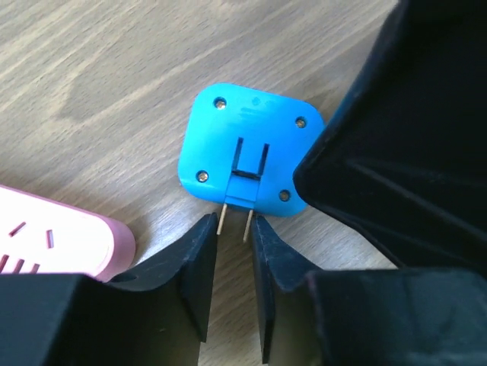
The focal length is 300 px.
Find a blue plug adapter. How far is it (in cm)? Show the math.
Position in the image: (249, 136)
Endpoints: (236, 207), (264, 92)
Apparent size = √((264 − 236)² + (207 − 92)²) = 118 px
Actual size ≈ 5.6 cm
Depth = focal length × actual size ÷ apparent size = 300 × 5.6 ÷ 118 = 14.2 cm
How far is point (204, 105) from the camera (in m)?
0.139
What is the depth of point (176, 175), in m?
0.154
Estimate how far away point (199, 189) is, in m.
0.138
